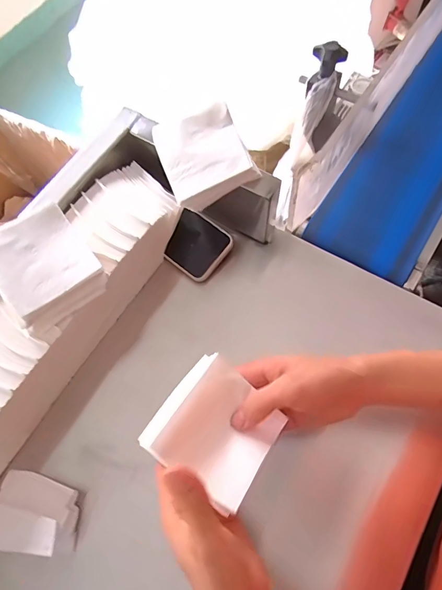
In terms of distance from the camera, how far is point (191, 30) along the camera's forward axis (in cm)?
174.0

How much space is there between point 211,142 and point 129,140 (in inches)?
5.12

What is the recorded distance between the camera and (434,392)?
1.123 ft

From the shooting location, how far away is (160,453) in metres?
0.318

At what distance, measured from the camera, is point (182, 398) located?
33.8 cm

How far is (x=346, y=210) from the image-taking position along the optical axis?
90.1 cm

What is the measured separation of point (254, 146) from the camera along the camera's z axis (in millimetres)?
2382

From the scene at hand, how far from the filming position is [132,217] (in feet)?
1.515

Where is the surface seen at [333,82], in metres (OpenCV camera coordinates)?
(0.153, -0.288, 0.554)

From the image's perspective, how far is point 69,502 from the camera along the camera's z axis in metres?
0.420

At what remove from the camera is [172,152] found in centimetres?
45.5

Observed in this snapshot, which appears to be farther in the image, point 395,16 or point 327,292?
point 395,16

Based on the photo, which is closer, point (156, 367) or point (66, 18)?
point (156, 367)

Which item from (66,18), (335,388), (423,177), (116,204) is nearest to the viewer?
(335,388)

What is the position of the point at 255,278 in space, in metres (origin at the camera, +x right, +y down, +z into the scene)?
(0.044, -0.022, 0.524)

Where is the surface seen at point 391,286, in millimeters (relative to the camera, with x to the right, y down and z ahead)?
(212, -11, 507)

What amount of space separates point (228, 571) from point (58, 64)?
5.584 feet

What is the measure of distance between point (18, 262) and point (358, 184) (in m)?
0.706

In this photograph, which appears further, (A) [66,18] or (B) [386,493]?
(A) [66,18]

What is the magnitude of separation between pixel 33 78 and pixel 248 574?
1726 millimetres

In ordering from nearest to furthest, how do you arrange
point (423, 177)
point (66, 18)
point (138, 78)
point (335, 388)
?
point (335, 388)
point (423, 177)
point (66, 18)
point (138, 78)

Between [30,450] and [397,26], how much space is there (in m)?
2.158

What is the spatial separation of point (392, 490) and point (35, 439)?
434mm
